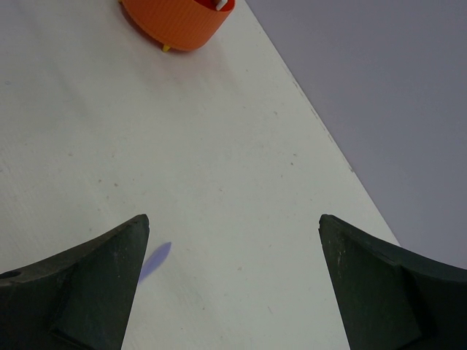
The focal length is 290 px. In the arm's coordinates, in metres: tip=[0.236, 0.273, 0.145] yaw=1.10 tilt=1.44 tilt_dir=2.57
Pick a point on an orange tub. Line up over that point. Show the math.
Orange tub: pixel (182, 25)
Going straight down, the gripper lands at: (126, 281)
Gap right in the image ≈ -0.009 m, ignoring height (the point only appears right of the landing spot because of the viewpoint)
Gap up in the image ≈ 0.312 m
Image right, in the arm's axes = (cos(yaw), sin(yaw)) = (cos(1.10), sin(1.10)) = (0.454, 0.891)
Image up, in the arm's axes = (-sin(yaw), cos(yaw)) = (-0.891, 0.454)
Move = gap right * image right + gap up * image up = -0.009 * (0.454, 0.891) + 0.312 * (-0.891, 0.454) = (-0.282, 0.134) m
Target = tip + move = (0.236, 0.273) + (-0.282, 0.134) = (-0.046, 0.407) m
Distance to move = sqrt((-0.282)^2 + 0.134^2) = 0.312 m
Lined up to begin with (within 0.02 m)? 0.312 >= 0.02, so no
